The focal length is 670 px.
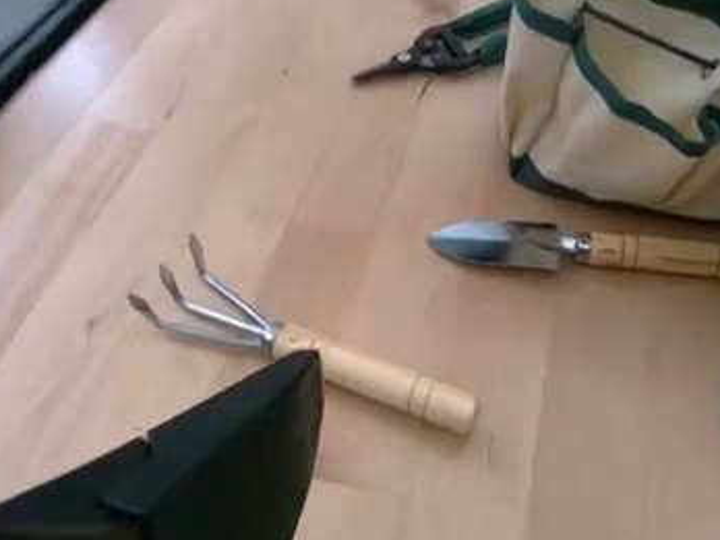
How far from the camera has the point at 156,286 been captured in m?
0.330

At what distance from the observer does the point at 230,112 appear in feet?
1.323

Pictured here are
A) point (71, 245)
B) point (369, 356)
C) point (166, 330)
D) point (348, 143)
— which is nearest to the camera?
point (369, 356)

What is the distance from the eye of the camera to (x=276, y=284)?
32.8 cm

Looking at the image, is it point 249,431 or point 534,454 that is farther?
point 534,454

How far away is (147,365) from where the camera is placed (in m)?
0.304

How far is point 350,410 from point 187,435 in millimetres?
212

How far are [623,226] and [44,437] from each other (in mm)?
281

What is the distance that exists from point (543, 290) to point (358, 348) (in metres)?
0.093

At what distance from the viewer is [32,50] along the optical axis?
434 mm

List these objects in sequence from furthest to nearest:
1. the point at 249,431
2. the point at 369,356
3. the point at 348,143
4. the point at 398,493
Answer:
the point at 348,143
the point at 369,356
the point at 398,493
the point at 249,431

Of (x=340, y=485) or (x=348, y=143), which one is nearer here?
(x=340, y=485)

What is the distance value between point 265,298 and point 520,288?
12.0cm

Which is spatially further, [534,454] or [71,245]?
[71,245]

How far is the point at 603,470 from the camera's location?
0.263 metres

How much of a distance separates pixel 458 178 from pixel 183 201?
0.470 feet

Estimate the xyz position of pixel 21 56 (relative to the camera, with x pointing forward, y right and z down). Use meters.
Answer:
(0.430, -0.195, -0.125)

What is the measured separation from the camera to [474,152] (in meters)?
0.377

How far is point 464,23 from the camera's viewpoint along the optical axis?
434 mm

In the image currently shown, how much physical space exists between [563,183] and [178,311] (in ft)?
0.644

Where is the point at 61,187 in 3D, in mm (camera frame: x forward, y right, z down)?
(370, -149, -42)

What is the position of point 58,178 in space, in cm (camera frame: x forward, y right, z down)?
(37.4, -15.2, -4.7)

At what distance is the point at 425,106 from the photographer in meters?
0.402
